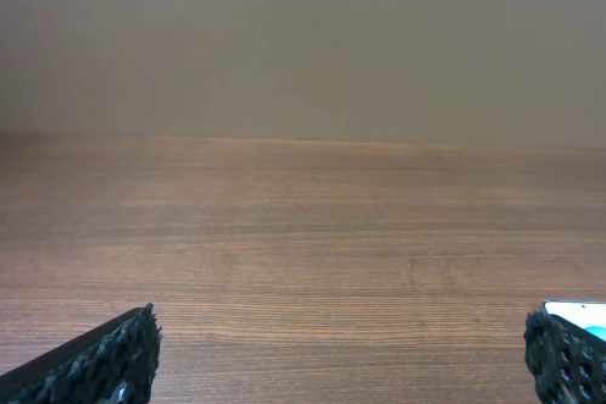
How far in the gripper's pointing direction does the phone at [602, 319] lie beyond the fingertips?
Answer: 17.2 centimeters
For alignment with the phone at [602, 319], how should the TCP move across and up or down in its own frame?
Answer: 20.7 centimeters to the right, 16.3 centimeters down
